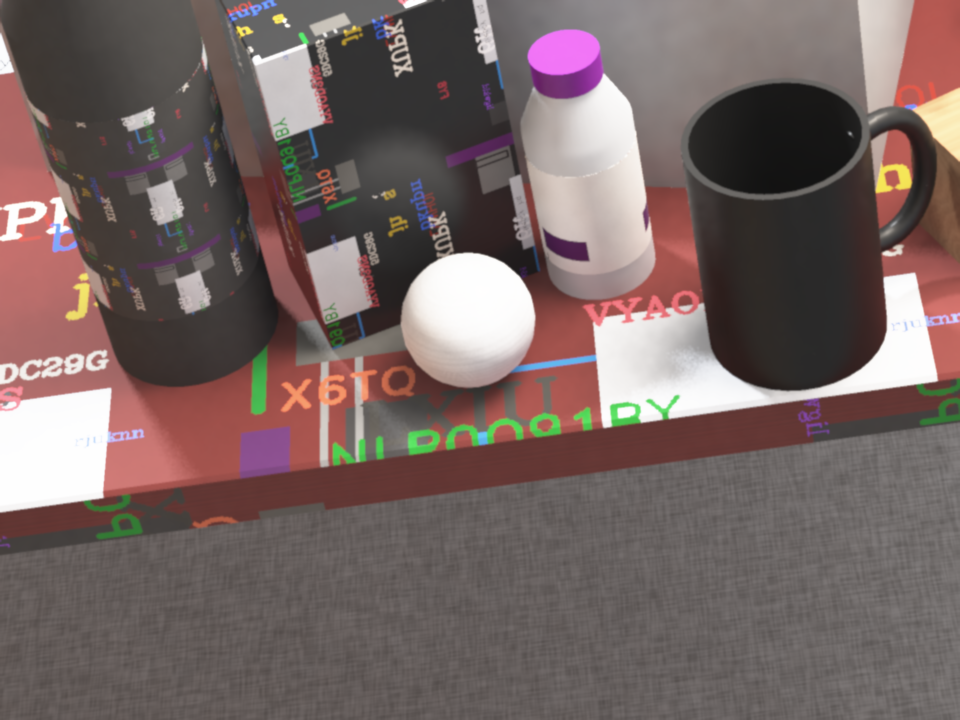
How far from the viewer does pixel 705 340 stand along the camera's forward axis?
4.122 ft

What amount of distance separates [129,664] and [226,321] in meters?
1.094

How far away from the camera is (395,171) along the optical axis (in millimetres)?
1241

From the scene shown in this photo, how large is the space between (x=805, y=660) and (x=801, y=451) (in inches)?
8.67

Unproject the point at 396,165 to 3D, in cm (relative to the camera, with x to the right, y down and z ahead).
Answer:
(-3.5, -8.2, 123.9)

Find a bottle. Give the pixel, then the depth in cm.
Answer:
[585, 171], 123.6 cm

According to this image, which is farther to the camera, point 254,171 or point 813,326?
point 254,171

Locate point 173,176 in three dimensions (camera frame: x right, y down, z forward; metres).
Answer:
(-0.127, -0.076, 1.214)

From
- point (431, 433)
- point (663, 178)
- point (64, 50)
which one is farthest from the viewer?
point (663, 178)

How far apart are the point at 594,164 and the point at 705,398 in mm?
109

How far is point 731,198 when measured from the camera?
1.160 metres

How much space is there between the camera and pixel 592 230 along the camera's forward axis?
4.129 ft

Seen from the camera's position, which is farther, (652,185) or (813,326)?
(652,185)

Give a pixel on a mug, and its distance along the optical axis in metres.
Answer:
[802,245], 1.170 metres

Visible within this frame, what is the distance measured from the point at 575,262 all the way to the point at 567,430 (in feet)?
0.272

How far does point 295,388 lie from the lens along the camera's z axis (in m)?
1.276

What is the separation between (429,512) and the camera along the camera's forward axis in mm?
2390

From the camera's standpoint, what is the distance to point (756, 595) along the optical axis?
89.28 inches

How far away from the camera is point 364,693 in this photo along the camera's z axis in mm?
2260
